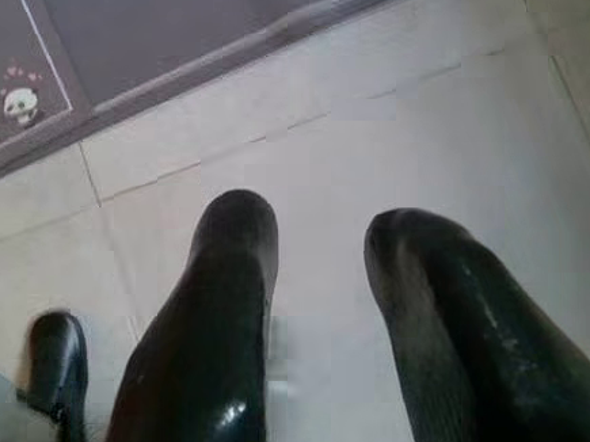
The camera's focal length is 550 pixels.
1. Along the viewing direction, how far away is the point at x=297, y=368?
65.9cm
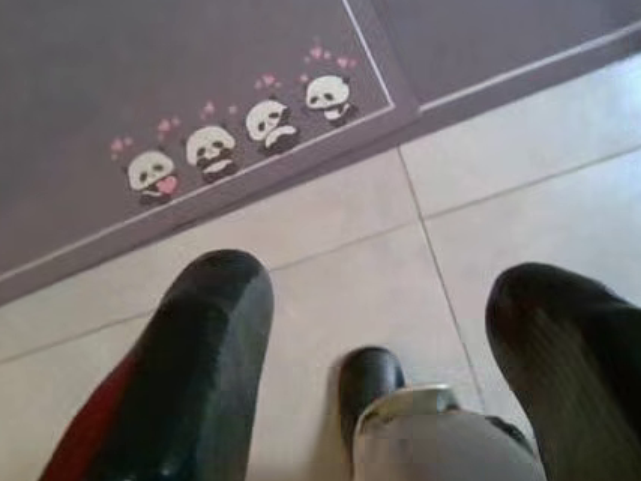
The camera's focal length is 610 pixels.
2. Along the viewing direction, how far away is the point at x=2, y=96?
66.1cm
